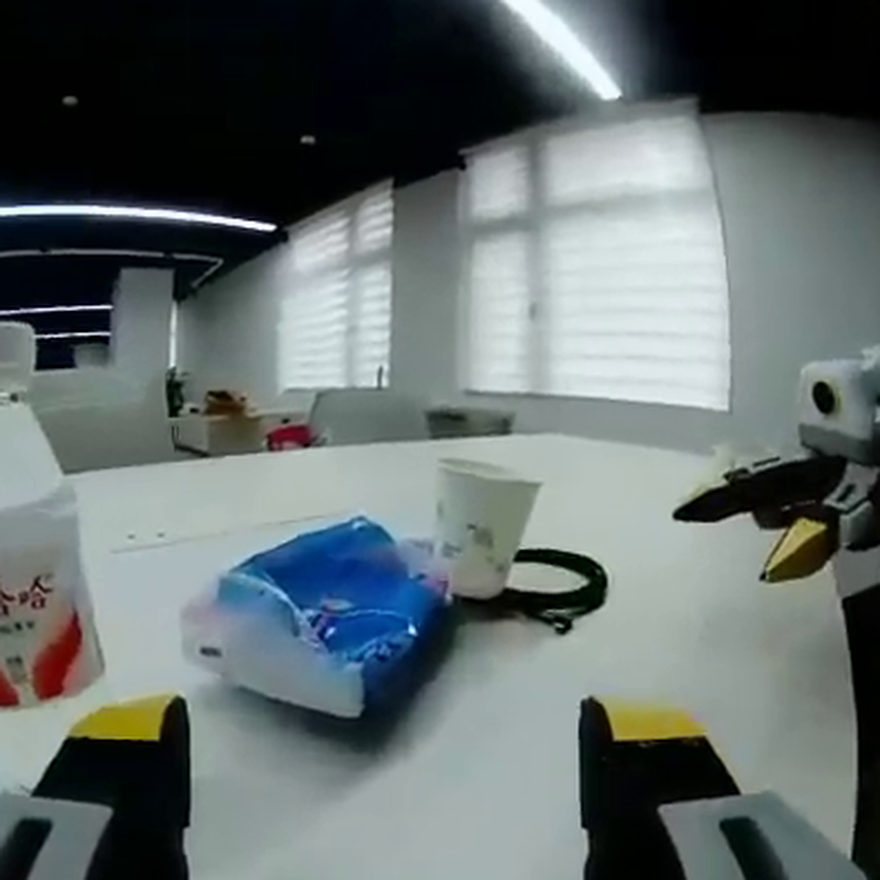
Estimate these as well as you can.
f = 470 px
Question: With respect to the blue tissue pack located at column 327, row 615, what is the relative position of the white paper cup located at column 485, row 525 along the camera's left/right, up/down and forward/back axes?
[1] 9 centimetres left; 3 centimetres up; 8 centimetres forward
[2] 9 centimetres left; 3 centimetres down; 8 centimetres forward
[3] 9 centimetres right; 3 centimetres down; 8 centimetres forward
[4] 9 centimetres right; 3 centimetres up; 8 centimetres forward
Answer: 4

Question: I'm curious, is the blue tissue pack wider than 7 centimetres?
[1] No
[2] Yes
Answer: 2

